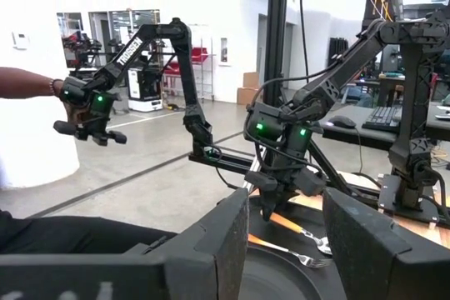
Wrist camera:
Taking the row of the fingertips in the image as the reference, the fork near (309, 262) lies below it.
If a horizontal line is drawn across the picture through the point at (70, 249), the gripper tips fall above it.
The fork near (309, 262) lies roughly 16.1 inches from the fingertips.
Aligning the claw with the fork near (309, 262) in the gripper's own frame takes 2.8 inches to the right and 11.5 inches down.
